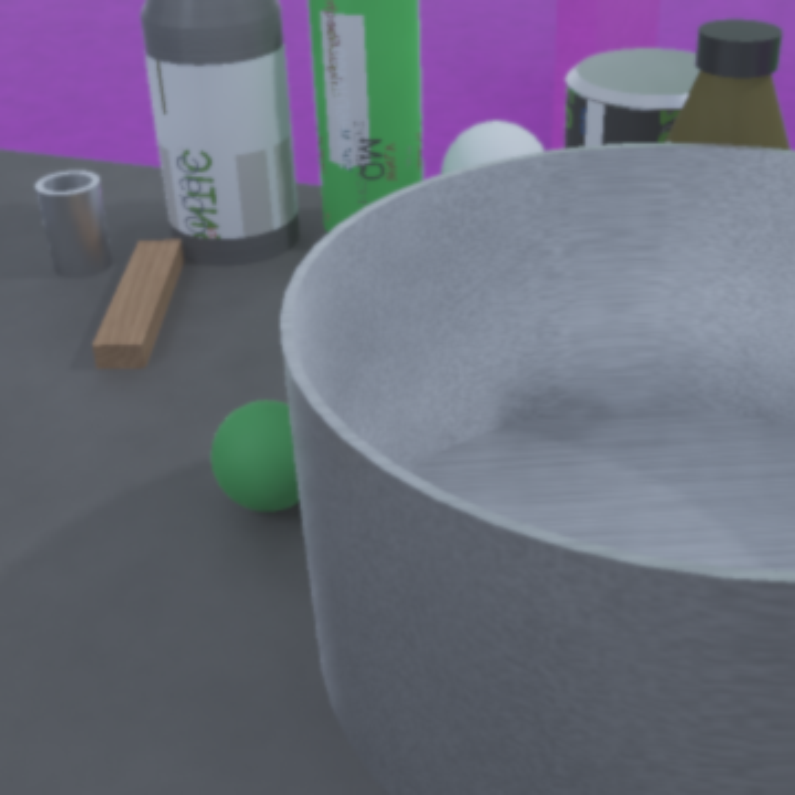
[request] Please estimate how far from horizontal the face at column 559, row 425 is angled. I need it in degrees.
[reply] 1°
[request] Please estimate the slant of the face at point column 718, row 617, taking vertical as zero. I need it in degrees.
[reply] 1°
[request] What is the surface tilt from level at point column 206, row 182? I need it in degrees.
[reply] 90°
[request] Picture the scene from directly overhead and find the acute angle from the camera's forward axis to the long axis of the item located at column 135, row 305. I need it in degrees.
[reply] 2°
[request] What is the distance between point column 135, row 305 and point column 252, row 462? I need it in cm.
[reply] 17 centimeters
